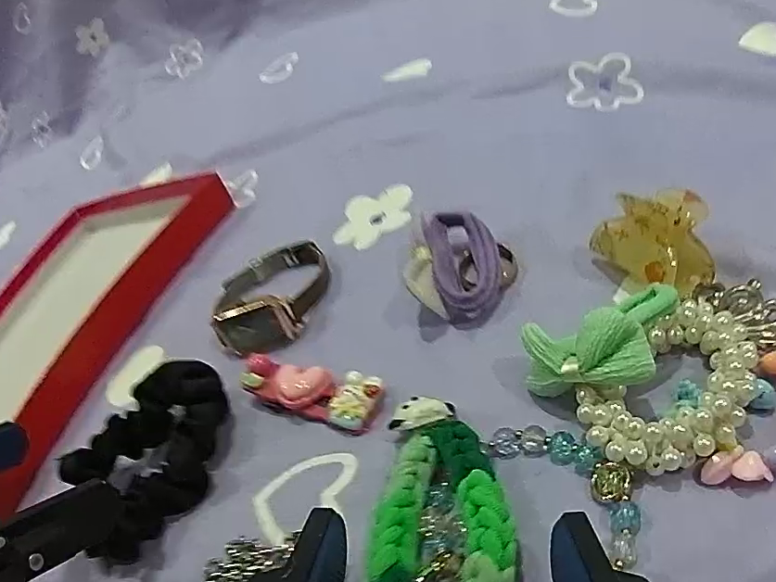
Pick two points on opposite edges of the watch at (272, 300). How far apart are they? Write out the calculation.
Physical span ≈ 6.2 cm
Endpoints: (218, 339), (328, 261)
Span in the image = sqrt((328 - 218)^2 + (339 - 261)^2) = 135 px
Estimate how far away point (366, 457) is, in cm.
18.4
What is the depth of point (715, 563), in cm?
12.7
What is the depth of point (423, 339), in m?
0.21
